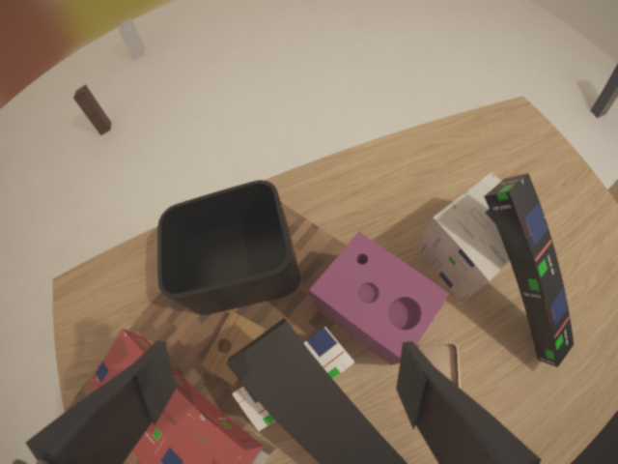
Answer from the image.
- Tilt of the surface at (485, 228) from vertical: 90 deg
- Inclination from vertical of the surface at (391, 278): 90 deg
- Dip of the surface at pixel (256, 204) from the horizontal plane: 90 deg
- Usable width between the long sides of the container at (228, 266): 12 centimeters
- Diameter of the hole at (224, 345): 2 centimeters
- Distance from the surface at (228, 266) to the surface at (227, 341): 10 centimeters
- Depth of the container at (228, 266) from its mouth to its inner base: 8 centimeters
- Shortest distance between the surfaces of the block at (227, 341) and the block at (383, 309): 6 centimeters
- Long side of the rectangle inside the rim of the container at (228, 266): 15 centimeters
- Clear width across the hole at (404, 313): 3 centimeters
